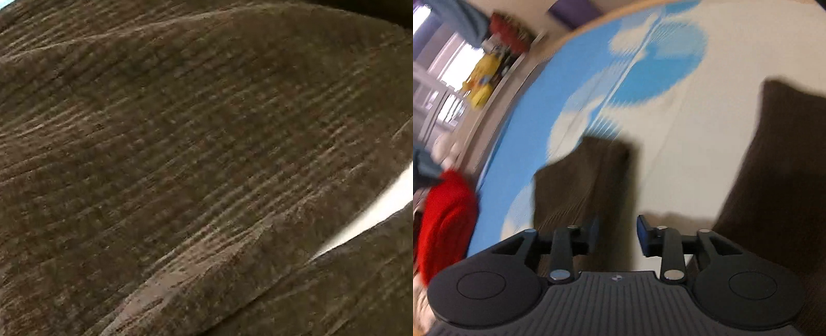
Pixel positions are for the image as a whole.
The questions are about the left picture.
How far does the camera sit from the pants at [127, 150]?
17.7 cm

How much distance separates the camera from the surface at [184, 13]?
22.2 cm

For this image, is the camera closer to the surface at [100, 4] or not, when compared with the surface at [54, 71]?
no

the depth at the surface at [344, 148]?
20.2 cm

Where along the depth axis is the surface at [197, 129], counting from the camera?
18.9 cm

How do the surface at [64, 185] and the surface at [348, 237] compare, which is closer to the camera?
the surface at [64, 185]

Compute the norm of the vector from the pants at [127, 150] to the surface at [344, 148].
9.4 cm

